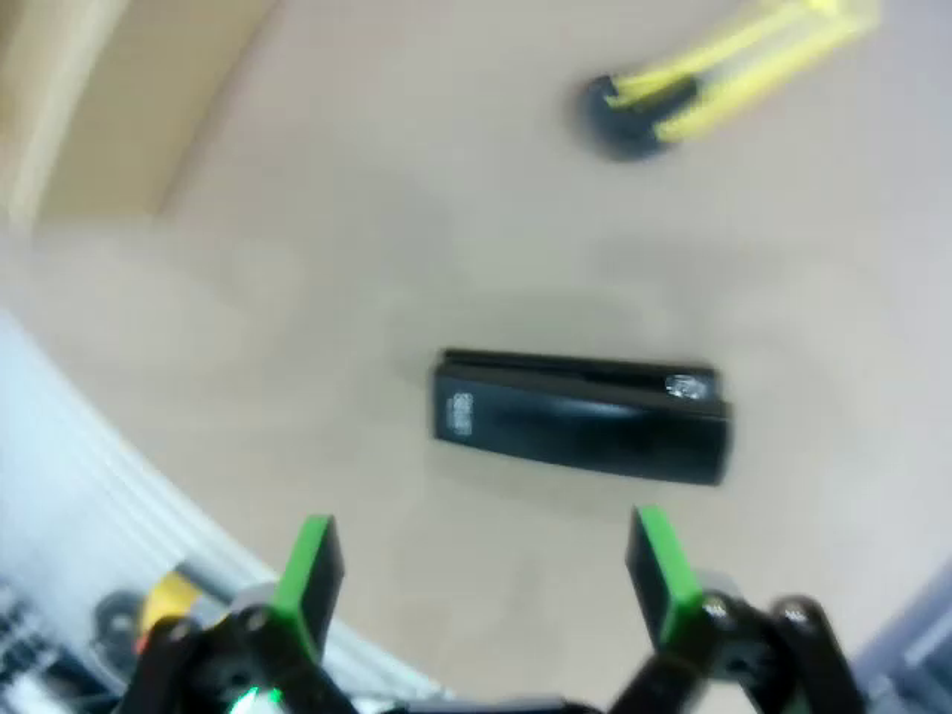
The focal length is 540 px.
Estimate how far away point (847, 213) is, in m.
0.191
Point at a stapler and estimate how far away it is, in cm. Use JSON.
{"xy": [580, 418], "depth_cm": 18.8}
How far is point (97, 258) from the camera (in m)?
0.252
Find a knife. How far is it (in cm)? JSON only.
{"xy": [713, 78], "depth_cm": 18.2}
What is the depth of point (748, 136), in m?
0.191
